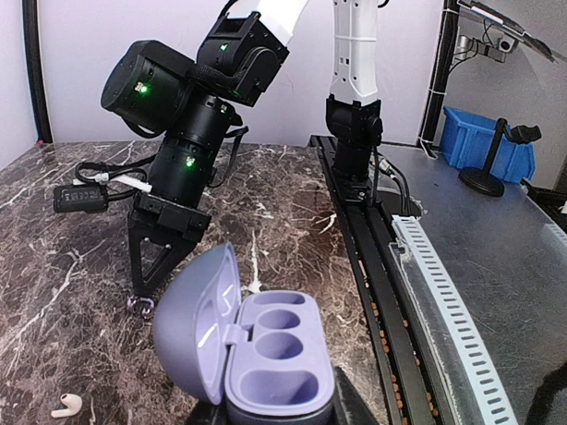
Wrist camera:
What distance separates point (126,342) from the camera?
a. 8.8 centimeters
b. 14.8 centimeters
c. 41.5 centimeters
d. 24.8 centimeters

d

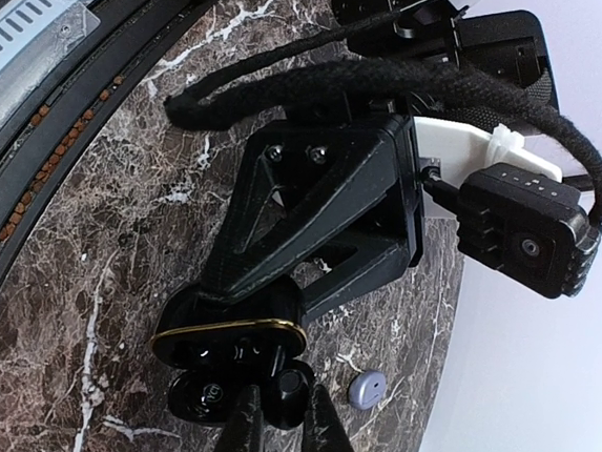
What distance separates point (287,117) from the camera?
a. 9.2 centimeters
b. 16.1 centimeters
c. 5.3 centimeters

b

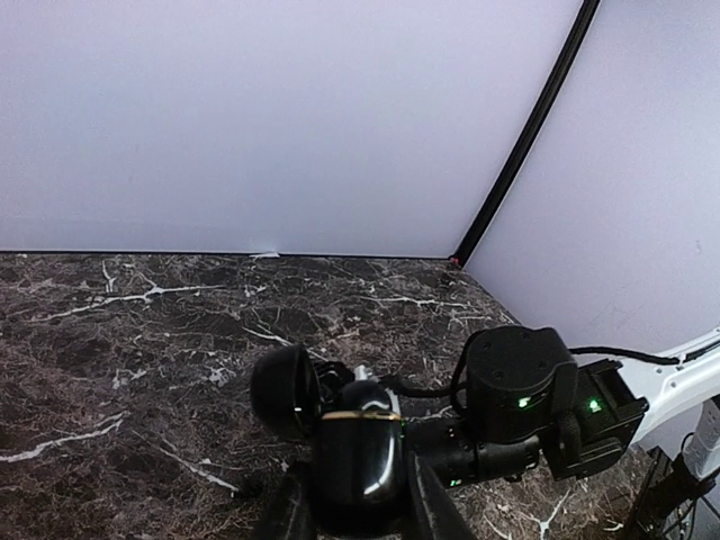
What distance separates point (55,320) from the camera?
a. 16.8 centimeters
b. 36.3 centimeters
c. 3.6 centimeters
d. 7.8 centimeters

b

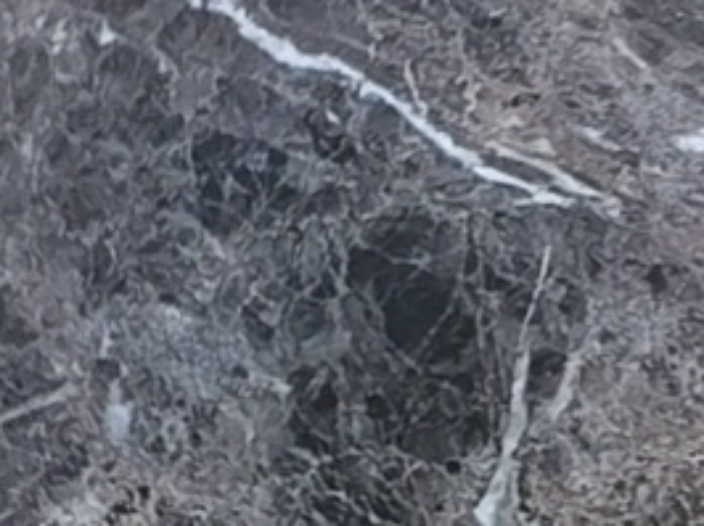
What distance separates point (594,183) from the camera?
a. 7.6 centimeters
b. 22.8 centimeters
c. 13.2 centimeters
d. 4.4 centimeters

b

